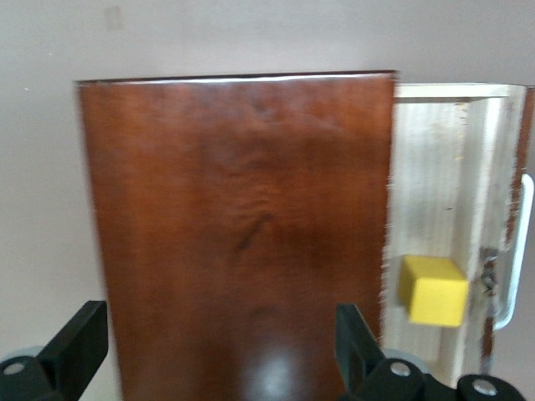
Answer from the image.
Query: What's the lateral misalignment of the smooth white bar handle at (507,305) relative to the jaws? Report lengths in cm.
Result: 27.0 cm to the right.
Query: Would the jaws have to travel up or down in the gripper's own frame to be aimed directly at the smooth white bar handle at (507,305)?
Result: Down.
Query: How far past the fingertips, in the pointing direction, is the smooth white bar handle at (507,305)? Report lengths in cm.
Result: About 21.2 cm.
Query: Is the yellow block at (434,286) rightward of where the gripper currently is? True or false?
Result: True.
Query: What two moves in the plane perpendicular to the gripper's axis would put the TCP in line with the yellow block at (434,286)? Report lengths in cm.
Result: 18.9 cm to the right, 7.1 cm down.
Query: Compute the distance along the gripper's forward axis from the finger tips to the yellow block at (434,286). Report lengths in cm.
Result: About 19.8 cm.
